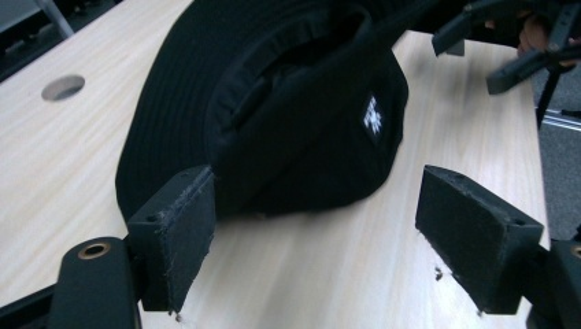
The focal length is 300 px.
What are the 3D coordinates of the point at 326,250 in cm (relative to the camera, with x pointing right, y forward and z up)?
(2.8, 22.8, -6.6)

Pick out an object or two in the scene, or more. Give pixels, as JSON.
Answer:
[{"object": "hat", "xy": [295, 103]}]

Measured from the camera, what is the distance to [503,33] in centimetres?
32.3

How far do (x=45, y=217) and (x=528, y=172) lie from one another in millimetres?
424

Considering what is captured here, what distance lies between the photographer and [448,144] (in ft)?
0.93

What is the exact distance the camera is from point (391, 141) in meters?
0.25

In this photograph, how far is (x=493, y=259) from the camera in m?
0.07

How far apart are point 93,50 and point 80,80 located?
64 mm

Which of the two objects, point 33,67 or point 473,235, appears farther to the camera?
point 33,67

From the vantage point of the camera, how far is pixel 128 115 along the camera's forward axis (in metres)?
0.32

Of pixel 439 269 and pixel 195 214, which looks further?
pixel 439 269

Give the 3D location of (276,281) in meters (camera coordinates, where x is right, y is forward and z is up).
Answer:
(-0.011, 0.216, -0.085)

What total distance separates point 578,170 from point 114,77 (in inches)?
57.28

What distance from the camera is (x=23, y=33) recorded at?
194.4 cm

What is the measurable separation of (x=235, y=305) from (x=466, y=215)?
177 mm

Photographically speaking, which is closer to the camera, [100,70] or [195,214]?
[195,214]

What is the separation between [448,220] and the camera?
0.278ft

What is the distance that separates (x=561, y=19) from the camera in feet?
0.78
